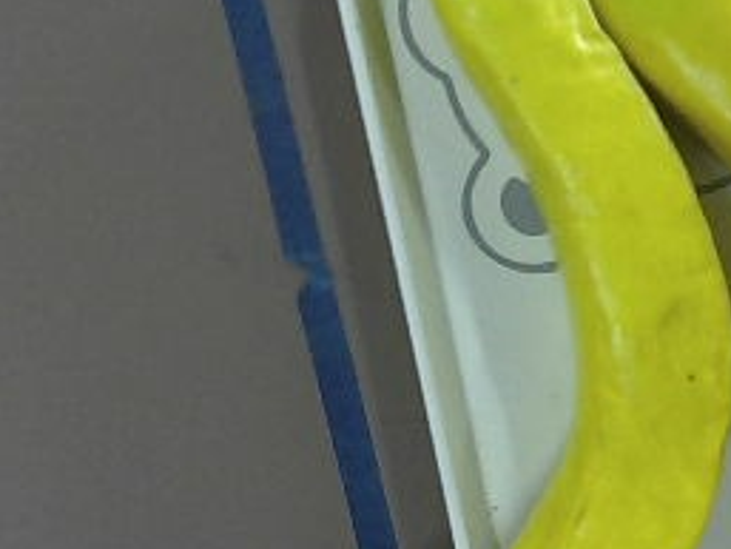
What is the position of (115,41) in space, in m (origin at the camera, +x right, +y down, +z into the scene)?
(-0.062, -0.058, 0.324)

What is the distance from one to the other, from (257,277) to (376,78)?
58 millimetres

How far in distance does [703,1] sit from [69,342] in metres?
0.173

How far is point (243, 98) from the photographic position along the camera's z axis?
328 mm

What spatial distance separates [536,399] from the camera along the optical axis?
0.342m

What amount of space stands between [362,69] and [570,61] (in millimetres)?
49

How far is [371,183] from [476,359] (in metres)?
0.052

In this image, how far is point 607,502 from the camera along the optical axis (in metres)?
0.319

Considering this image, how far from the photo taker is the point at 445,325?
0.336m

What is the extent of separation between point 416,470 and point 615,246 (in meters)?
0.080

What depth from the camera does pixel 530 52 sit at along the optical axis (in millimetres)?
301

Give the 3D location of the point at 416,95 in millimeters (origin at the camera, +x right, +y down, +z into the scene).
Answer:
(13, -45, 331)

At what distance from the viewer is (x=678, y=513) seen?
12.55 inches

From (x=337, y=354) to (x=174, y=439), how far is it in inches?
1.83

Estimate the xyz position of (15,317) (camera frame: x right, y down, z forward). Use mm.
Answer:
(-88, 11, 330)

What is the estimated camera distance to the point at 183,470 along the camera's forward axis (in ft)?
1.108

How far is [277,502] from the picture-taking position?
0.341 metres

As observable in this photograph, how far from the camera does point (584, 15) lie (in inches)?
11.85
